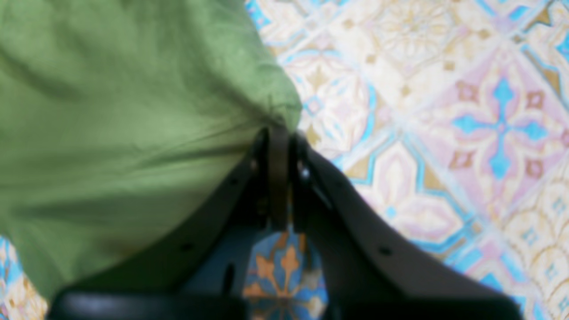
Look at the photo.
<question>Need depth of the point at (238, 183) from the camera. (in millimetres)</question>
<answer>Approximately 84 mm.</answer>
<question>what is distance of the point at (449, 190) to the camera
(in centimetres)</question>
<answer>Approximately 15.6 cm.</answer>
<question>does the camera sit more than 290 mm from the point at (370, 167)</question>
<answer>Nope.</answer>
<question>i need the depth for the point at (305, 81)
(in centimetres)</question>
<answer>Approximately 17.9 cm.</answer>
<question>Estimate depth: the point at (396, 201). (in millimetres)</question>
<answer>Approximately 159 mm.</answer>
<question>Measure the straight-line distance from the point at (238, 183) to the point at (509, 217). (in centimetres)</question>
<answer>Approximately 17.1 cm.</answer>
